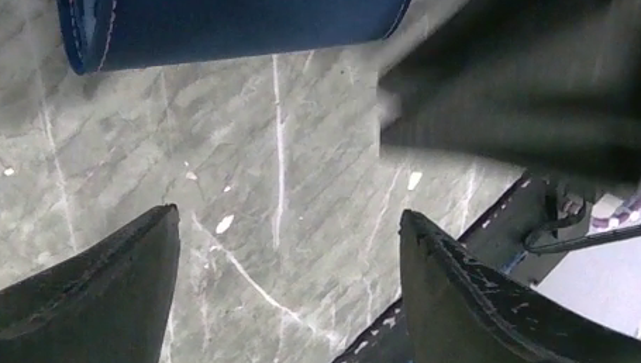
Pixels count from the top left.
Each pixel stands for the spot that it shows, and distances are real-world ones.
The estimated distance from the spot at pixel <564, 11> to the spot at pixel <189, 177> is 12.7 centimeters.
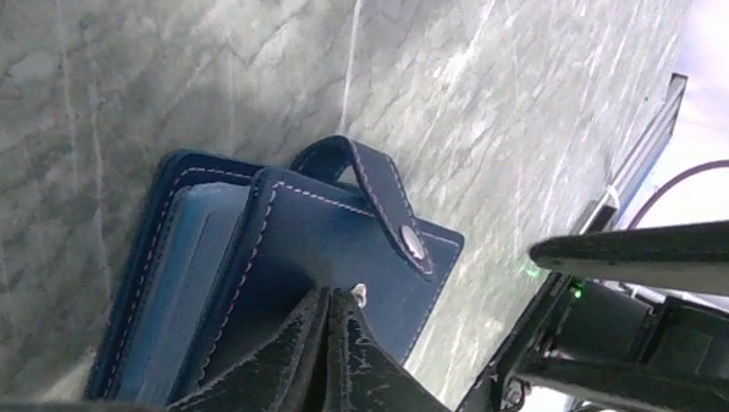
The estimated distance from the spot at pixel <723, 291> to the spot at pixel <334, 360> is 9.5 centimeters.
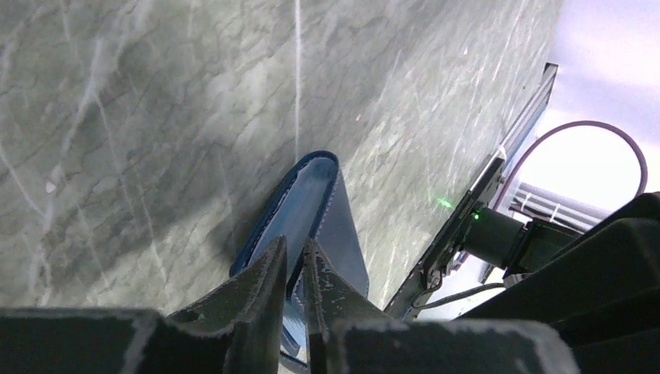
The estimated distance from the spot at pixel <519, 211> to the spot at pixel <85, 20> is 83.1 centimeters.
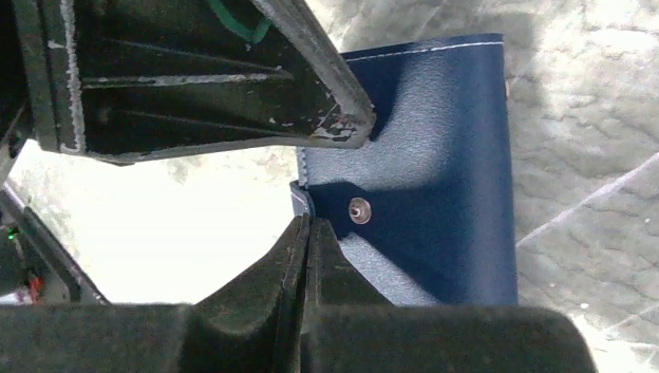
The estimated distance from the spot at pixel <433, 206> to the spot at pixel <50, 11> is 10.8 centimeters.
